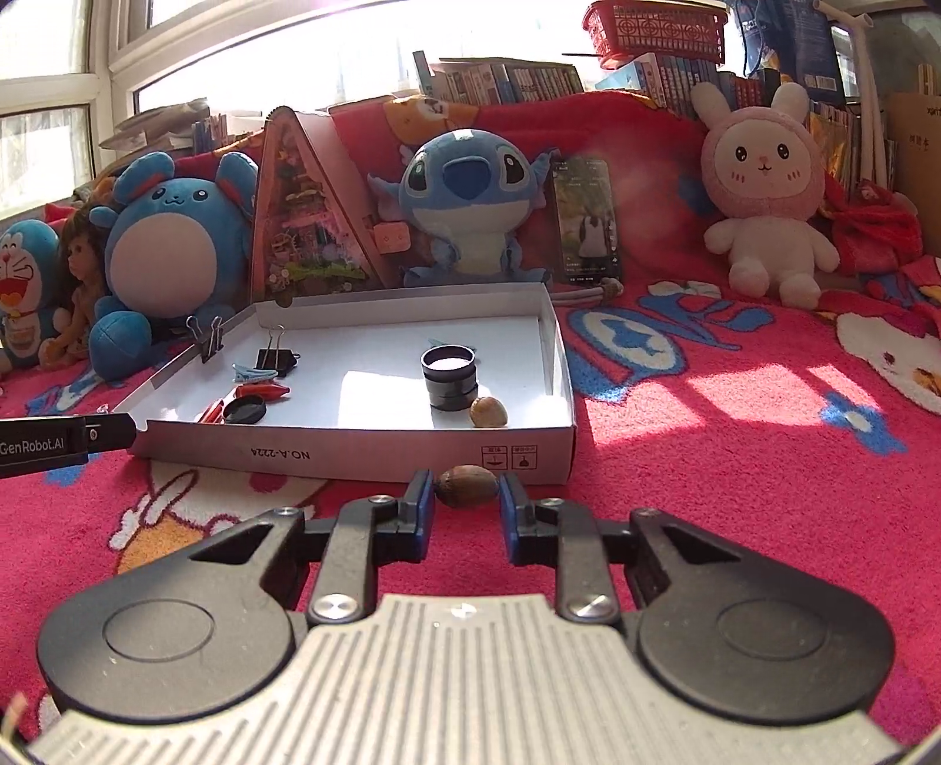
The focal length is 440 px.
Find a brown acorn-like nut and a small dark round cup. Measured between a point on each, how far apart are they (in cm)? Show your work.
Brown acorn-like nut: pixel (488, 412), depth ≈ 24.8 cm
Small dark round cup: pixel (449, 368), depth ≈ 26.8 cm
Difference in the image plane ≈ 3.4 cm
Depth difference = 26.8 - 24.8 = 2.0 cm
Total distance = √(difference in the image plane² + depth difference²) = √(3.4² + 2.0²) = 3.9 cm
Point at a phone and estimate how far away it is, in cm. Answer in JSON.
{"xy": [580, 179], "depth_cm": 48.4}
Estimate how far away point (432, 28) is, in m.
0.60
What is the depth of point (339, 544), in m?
0.07
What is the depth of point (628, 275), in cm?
49.8
